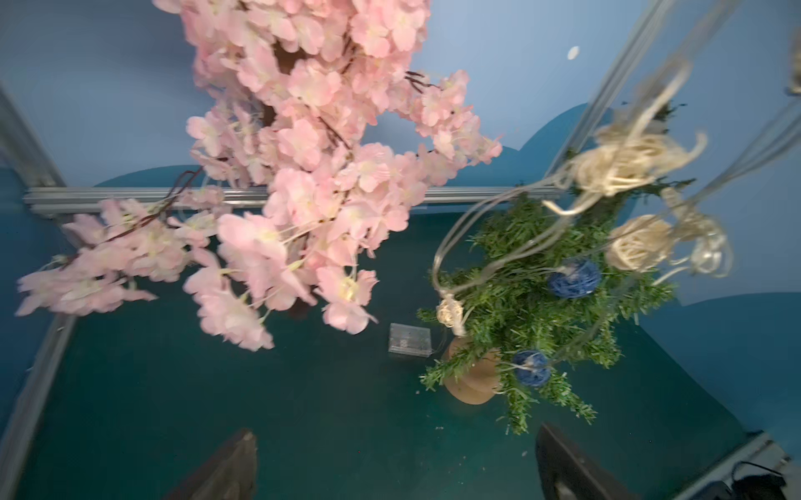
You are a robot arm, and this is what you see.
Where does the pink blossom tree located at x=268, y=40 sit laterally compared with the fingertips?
4.4 inches to the left.
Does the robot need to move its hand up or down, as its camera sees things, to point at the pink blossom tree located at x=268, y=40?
Up.
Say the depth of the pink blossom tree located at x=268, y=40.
9.6 inches.
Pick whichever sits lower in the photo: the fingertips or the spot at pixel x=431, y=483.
The spot at pixel x=431, y=483.
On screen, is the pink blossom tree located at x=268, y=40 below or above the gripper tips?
Above.
